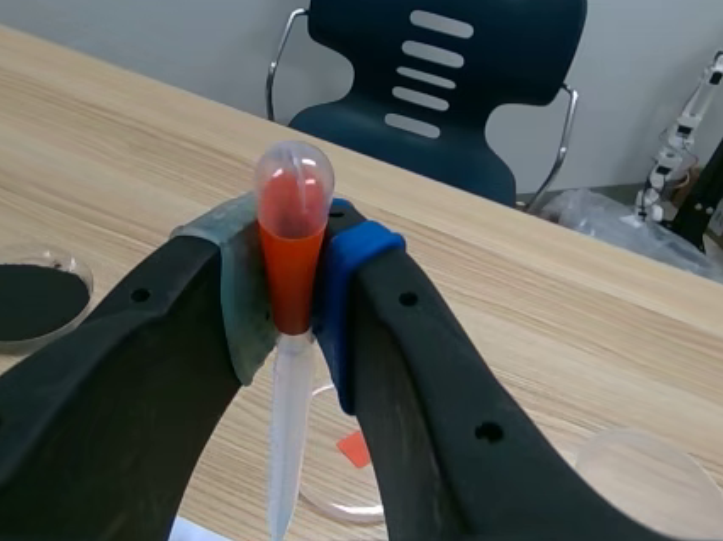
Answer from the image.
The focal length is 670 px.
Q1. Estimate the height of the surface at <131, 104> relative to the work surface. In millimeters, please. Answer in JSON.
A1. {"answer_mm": 0}

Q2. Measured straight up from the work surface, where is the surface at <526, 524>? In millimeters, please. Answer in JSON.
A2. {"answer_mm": 306}

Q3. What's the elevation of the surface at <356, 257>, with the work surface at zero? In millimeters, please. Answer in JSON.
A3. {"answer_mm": 290}

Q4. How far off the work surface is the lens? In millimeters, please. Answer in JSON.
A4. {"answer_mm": 357}

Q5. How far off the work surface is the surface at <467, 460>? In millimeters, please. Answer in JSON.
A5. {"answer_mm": 303}

